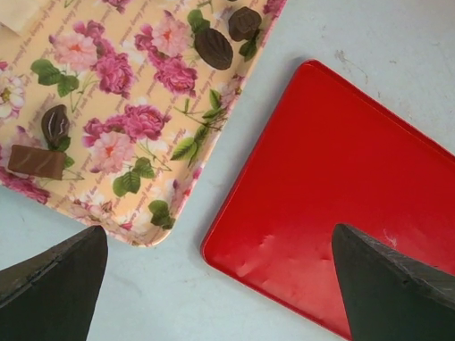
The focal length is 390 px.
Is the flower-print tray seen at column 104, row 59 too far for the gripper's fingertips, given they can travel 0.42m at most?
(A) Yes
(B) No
B
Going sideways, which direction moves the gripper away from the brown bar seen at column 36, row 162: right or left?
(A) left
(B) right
B
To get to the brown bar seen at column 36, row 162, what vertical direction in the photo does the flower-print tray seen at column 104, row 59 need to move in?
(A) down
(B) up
A
